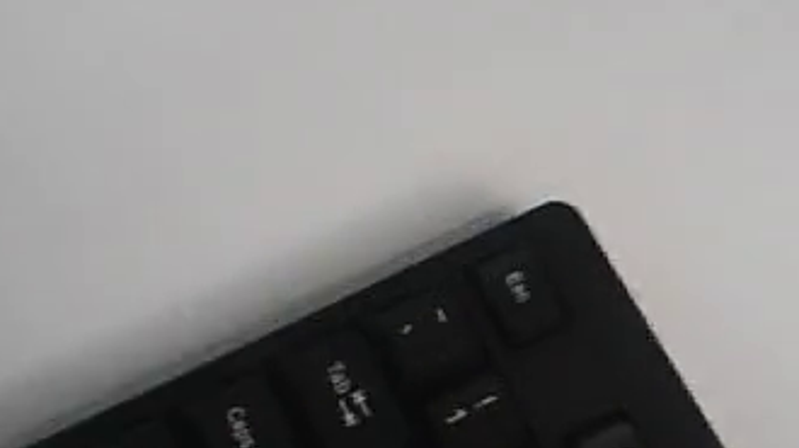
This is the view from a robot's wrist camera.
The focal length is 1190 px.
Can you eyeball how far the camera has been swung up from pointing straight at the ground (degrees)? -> 26
